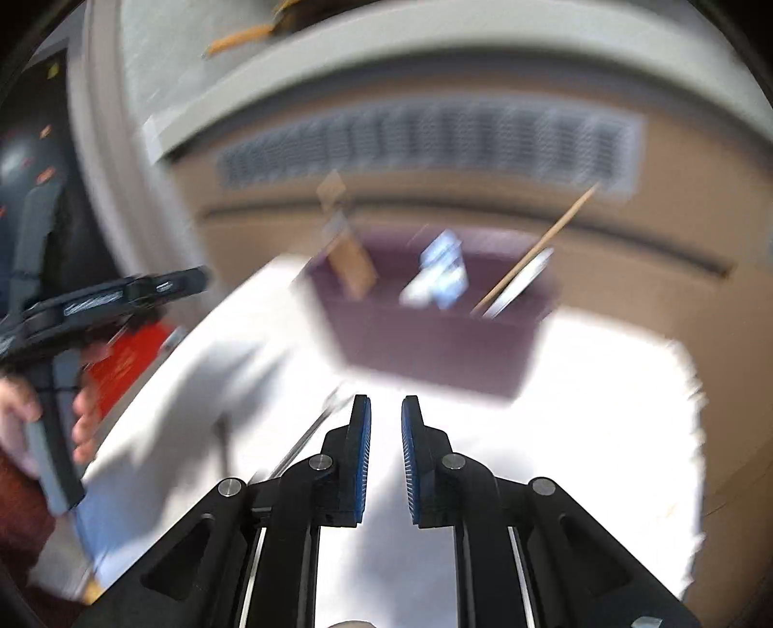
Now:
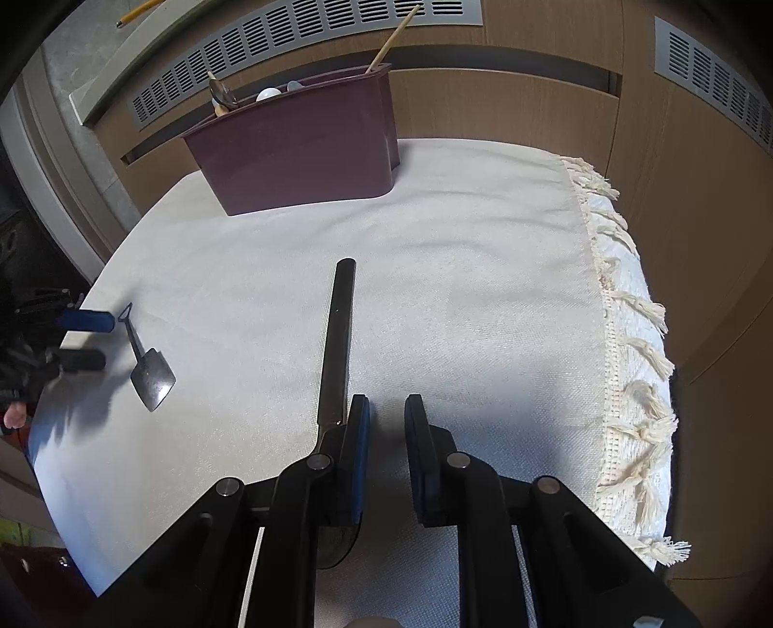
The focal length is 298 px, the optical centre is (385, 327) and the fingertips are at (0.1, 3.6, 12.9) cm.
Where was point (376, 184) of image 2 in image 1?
[507, 386]
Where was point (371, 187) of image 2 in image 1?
[500, 389]
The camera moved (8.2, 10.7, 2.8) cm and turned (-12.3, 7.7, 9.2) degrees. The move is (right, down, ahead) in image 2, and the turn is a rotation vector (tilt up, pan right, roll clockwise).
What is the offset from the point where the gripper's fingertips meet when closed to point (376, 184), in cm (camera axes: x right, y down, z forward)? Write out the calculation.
Match in image 1: (507, 386)
Lens distortion: too large to triangulate
Depth by eye: about 22.2 cm
Right of the camera: about -0.7 cm
Down from the camera: about -11.6 cm
From the fingertips = (right, down, depth) - fingertips = (-0.7, -11.6, 22.2) - (0.1, 3.6, 12.9) = (-0.8, -15.2, 9.3) cm
Between the fingers? no
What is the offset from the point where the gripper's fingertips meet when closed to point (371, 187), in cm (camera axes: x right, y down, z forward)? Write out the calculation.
Match in image 1: (500, 389)
Lens distortion: too large to triangulate
Depth by eye: about 22.3 cm
Right of the camera: about -1.1 cm
Down from the camera: about -11.4 cm
From the fingertips = (right, down, depth) - fingertips = (-1.1, -11.4, 22.3) - (0.1, 3.6, 12.9) = (-1.2, -15.0, 9.4) cm
Between the fingers? no
